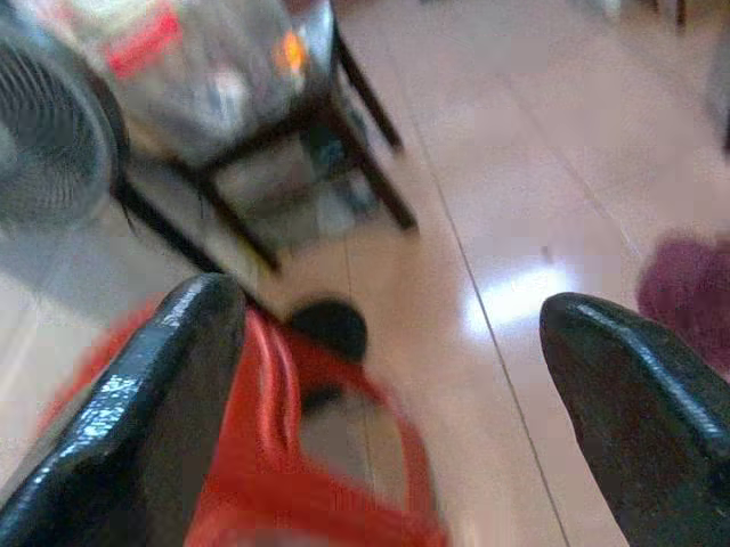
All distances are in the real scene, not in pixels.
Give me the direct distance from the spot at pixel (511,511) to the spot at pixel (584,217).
51.2 cm

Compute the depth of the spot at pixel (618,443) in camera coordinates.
7.7 cm

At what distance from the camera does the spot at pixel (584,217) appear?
83.9 cm

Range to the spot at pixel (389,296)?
90.5 cm

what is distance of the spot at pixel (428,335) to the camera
84.4 cm

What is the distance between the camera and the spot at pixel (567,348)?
9.1 cm

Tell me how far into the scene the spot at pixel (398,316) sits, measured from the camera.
88.0 cm

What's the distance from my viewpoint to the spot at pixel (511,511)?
64.9 cm

